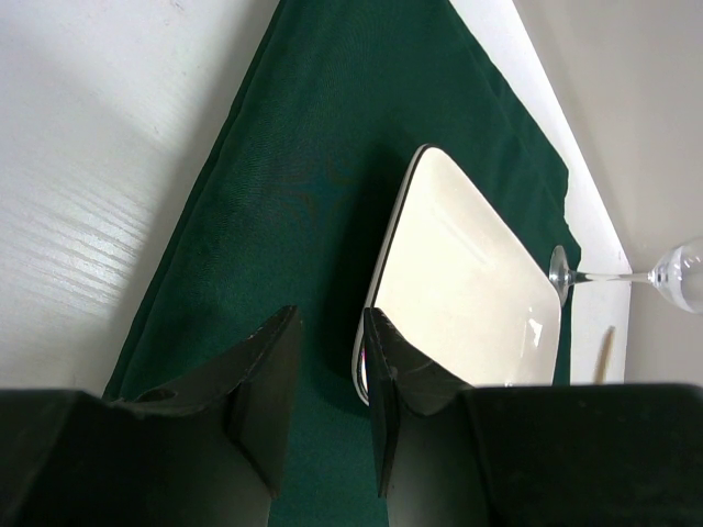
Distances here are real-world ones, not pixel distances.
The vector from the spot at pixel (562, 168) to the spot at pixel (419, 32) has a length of 29.4cm.
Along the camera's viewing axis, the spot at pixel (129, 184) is 15.7cm out.
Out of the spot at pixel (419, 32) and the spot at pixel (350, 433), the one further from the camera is the spot at pixel (419, 32).
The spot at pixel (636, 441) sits 3.2cm from the camera.
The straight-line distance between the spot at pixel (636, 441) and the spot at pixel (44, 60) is 18.2cm.
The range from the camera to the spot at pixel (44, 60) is 13.9cm.
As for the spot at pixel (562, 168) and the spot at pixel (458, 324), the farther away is the spot at pixel (562, 168).
